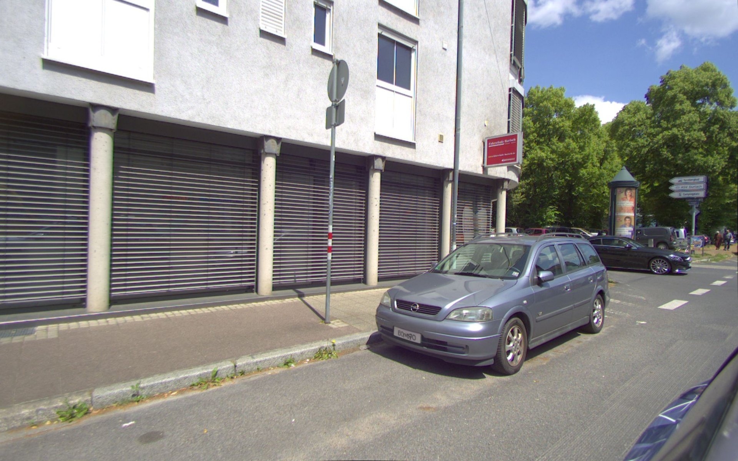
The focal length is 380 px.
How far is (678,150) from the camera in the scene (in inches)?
1109

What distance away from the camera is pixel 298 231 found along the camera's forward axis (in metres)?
7.54

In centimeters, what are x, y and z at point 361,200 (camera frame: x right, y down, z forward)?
(-6, -55, 844)

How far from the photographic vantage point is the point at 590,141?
1559 inches

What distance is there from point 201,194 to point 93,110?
1.86 m

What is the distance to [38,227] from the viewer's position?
5.12m

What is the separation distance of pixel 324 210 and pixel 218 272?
7.71 feet

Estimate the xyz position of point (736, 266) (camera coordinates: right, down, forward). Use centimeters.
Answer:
(1718, 176, 1759)

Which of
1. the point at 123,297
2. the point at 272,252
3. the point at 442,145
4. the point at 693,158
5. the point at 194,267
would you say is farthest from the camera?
the point at 693,158

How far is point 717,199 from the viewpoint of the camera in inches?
1483

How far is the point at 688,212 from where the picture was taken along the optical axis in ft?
103

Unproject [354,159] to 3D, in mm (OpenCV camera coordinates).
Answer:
(-203, -1356, 8093)

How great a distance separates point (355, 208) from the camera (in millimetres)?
8301

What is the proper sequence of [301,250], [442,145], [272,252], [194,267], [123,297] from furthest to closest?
[442,145] > [301,250] > [272,252] > [194,267] > [123,297]

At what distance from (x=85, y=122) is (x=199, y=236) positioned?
2178 mm

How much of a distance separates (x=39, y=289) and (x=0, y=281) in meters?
0.40

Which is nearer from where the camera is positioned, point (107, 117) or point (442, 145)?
point (107, 117)

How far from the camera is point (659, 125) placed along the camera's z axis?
3003 centimetres

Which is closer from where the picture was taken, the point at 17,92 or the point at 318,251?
the point at 17,92

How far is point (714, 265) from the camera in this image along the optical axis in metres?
17.7

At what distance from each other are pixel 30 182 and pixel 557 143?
137 feet

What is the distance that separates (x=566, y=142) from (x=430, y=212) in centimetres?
3375

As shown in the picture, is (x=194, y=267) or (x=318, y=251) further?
(x=318, y=251)
